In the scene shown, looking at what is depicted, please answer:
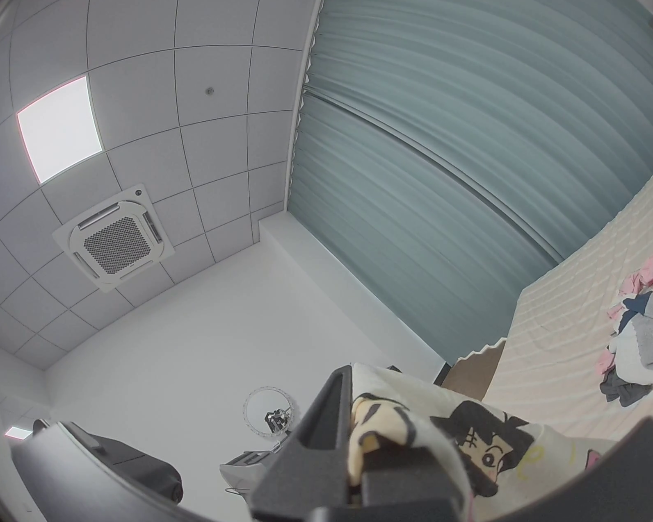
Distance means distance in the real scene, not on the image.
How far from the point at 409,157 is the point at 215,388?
274.3 centimetres

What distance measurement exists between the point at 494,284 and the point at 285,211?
267.0 centimetres

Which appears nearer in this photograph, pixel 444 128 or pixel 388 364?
pixel 444 128

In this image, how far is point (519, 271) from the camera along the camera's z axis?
1.13 meters

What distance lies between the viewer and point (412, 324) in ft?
7.18

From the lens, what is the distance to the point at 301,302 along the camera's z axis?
259.2 cm

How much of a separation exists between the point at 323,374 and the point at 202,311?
156.4cm

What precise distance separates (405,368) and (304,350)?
109.9 cm

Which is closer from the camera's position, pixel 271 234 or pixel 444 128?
pixel 444 128

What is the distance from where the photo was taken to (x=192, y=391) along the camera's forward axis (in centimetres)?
178.9

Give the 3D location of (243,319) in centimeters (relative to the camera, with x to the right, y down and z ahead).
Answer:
(-96.4, 67.8, 235.7)

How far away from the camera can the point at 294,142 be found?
7.412 feet

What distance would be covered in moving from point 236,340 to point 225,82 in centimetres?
247.6

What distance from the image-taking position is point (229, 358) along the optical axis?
2068mm

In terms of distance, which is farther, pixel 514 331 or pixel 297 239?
pixel 297 239

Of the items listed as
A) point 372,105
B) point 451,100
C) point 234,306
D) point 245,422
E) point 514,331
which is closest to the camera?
point 514,331

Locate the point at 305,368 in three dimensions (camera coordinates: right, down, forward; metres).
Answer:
(-0.237, 1.149, 2.148)

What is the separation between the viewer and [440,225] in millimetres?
1473

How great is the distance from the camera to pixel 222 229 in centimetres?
247.1

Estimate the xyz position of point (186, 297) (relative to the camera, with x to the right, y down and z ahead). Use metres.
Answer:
(-1.734, 0.447, 2.367)

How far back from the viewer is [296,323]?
2423 millimetres

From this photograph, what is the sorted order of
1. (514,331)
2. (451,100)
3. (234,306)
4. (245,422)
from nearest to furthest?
(514,331) < (451,100) < (245,422) < (234,306)

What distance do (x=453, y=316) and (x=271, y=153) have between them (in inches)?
100.34
